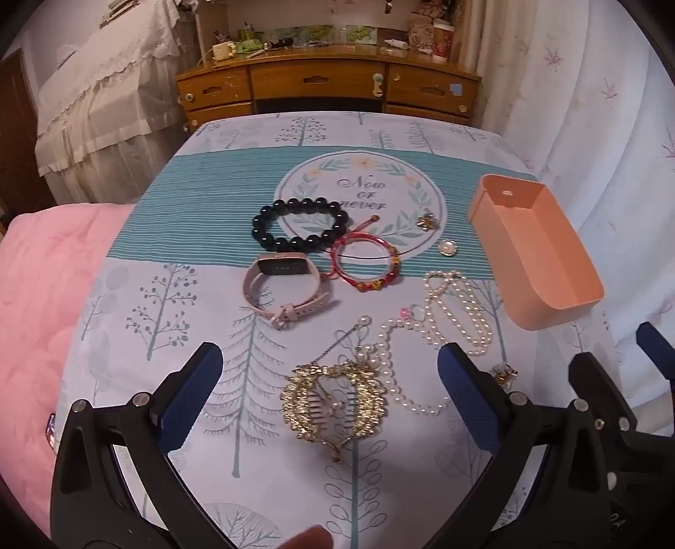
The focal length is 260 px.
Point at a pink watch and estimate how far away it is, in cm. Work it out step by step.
Pixel: (268, 264)
Opposite edges: (266, 254), (298, 318)
Size in pixels = √((298 - 266)² + (318 - 254)²) = 72 px
Actual size ≈ 6.1 cm
Depth = focal length × actual size / size in pixels = 260 × 6.1 / 72 = 22.0 cm
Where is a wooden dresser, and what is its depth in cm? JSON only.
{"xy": [401, 82], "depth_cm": 72.5}
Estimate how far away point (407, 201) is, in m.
0.292
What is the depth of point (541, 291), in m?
0.213
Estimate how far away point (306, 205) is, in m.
0.275
